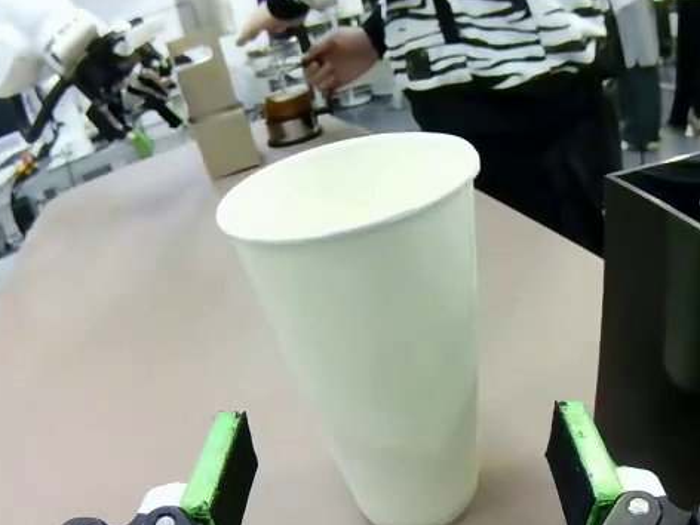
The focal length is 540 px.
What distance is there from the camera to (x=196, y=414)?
333 mm

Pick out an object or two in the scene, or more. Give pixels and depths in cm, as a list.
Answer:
- cup [362, 331]: 15.6 cm
- black box [681, 344]: 15.9 cm

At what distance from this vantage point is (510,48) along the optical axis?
1.861 ft

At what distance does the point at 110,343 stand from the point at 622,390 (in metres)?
0.402

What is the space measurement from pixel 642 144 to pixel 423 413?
330.9 cm

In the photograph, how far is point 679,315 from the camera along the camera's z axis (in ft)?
0.516

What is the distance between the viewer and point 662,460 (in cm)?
18.3

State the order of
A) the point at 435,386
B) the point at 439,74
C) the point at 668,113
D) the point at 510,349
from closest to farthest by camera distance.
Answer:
the point at 435,386
the point at 510,349
the point at 439,74
the point at 668,113

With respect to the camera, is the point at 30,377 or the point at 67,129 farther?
the point at 67,129

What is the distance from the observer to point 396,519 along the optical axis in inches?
8.55

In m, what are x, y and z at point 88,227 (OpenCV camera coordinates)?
(-0.398, -0.055, 0.756)

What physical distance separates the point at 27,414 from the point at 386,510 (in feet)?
1.045

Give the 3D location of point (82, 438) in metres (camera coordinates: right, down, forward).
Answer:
(-0.189, 0.121, 0.333)

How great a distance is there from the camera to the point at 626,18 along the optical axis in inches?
101.92

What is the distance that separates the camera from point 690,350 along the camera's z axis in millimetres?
155

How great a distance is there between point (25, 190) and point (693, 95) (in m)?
3.893

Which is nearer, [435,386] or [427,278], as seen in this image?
[427,278]

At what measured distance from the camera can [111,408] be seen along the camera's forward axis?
35.6 centimetres
